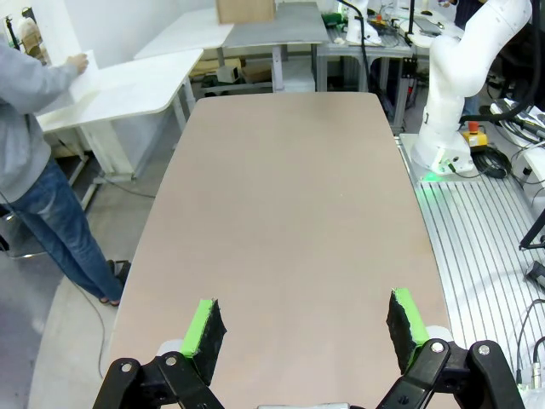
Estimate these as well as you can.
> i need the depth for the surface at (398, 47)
Roughly 1.65 m
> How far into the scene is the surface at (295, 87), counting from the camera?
Roughly 2.21 m
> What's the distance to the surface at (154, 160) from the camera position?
Roughly 2.33 m
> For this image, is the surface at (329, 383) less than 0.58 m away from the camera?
Yes
